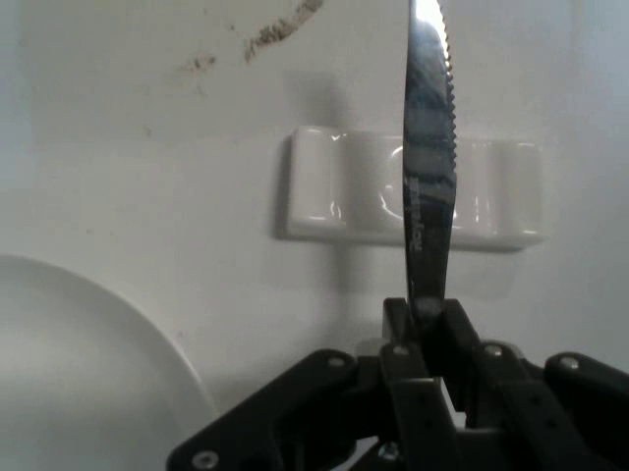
Query: What's the camera's distance to the knife located at (429, 167) in cm?
Result: 16.1 cm
Query: Which is closer to where the photo was taken from, the surface at (522, 105) or the surface at (446, 311)?
Result: the surface at (446, 311)
Query: If I'm looking through this camera, how far away is the surface at (232, 394) in cm?
Result: 23.9 cm
Query: Let me know the depth of the surface at (39, 16). [cm]
Result: 24.6 cm
Query: How far away does the surface at (265, 215) sit from the point where this was shot in cm?
Result: 24.8 cm
Query: Need depth of the surface at (96, 188) from the camera. [cm]
Result: 24.2 cm
